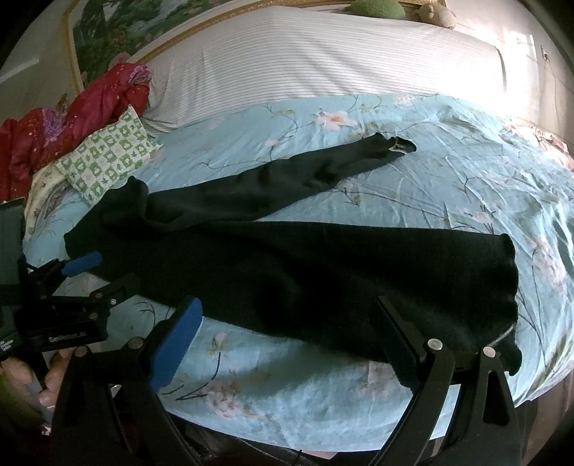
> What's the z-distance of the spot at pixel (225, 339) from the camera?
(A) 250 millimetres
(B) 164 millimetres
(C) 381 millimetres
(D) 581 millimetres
(B) 164 millimetres
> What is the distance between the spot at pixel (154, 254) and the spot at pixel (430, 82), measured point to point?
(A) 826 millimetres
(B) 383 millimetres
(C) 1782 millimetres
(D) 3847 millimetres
(A) 826 millimetres
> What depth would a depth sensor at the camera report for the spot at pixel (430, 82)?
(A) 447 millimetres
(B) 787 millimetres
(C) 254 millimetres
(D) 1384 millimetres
(A) 447 millimetres
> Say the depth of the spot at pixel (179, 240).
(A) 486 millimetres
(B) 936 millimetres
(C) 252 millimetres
(C) 252 millimetres
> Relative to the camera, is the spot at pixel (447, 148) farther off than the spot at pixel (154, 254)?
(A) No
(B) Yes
(B) Yes
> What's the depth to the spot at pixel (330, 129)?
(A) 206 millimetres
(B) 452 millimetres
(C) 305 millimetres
(B) 452 millimetres
